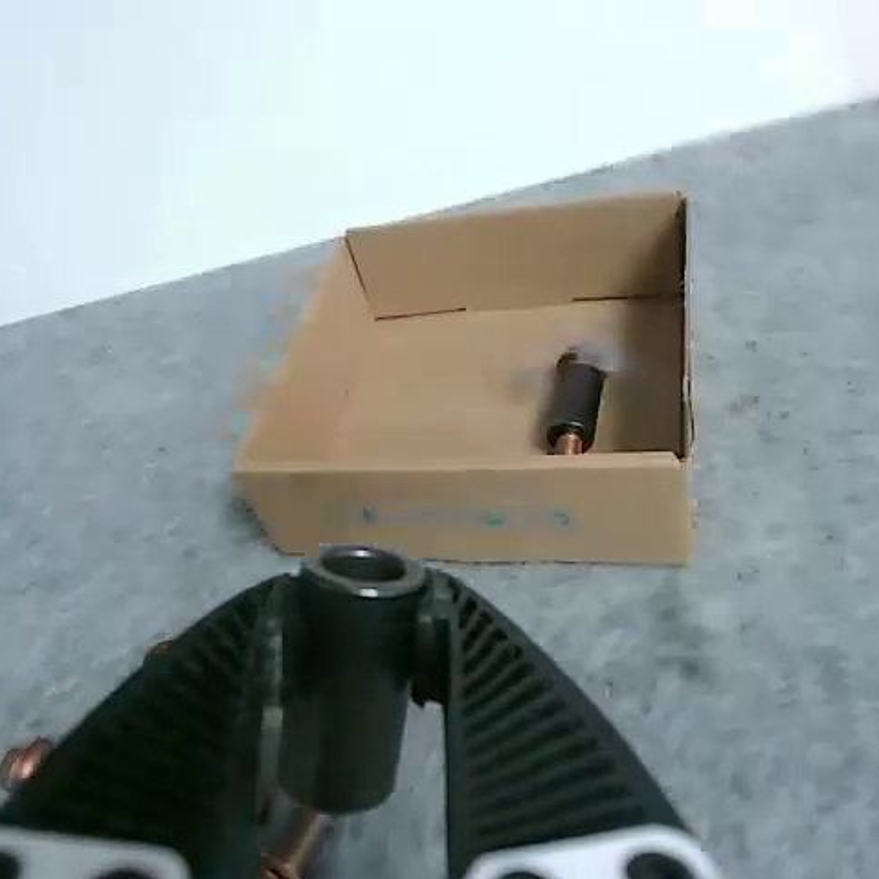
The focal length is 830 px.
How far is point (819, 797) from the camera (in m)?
0.21
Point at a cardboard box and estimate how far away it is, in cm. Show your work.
Position in the image: (391, 439)
Endpoints: (276, 378), (689, 378)
Size in the image = 689 - 276 = 413 px
True size ≈ 16.5 cm
Depth = focal length * true size / size in the image = 830 * 16.5 / 413 = 33.2 cm
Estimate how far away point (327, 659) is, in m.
0.12
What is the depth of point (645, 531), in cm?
26.6
